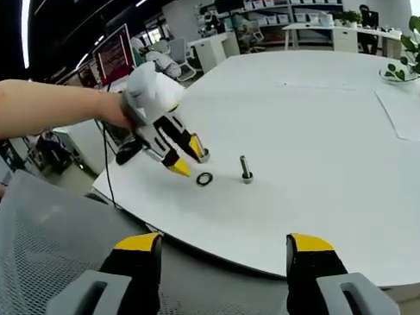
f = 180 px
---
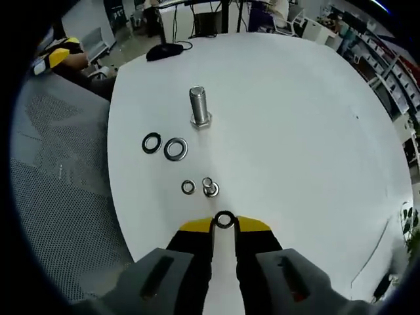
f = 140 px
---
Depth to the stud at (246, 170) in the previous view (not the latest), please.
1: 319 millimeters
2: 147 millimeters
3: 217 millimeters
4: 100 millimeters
1: 319 millimeters
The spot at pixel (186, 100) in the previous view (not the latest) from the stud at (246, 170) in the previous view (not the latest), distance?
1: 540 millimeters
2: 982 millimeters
1: 540 millimeters
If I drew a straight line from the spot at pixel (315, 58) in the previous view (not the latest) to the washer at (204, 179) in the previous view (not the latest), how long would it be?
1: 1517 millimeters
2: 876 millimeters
2: 876 millimeters
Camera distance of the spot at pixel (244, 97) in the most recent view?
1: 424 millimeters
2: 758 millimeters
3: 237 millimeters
3: 237 millimeters
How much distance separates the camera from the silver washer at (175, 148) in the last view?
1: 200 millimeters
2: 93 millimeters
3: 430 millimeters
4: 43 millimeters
1: 200 millimeters
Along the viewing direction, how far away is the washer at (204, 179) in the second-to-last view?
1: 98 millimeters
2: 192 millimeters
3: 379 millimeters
3: 379 millimeters
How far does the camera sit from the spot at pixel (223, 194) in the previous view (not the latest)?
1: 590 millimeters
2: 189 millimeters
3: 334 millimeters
3: 334 millimeters
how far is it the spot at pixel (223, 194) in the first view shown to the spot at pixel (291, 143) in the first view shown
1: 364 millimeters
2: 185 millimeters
2: 185 millimeters
